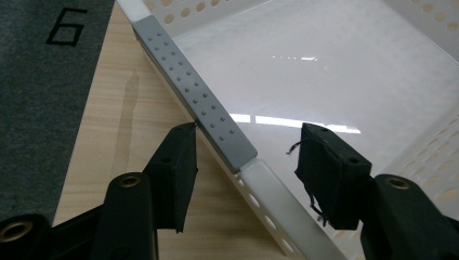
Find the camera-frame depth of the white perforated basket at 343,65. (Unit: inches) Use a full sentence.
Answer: The camera sees the white perforated basket at 343,65 at a depth of 9.0 in.
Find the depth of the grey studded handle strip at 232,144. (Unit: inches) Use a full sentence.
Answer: The camera sees the grey studded handle strip at 232,144 at a depth of 3.7 in.
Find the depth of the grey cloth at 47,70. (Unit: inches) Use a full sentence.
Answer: The camera sees the grey cloth at 47,70 at a depth of 39.4 in.
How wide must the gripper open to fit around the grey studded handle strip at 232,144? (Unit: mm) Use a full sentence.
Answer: The grey studded handle strip at 232,144 is approximately 13 mm in width.
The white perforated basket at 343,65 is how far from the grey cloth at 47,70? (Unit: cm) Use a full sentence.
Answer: In the real scene, the grey cloth at 47,70 and the white perforated basket at 343,65 are separated by 119.9 cm, point to point.
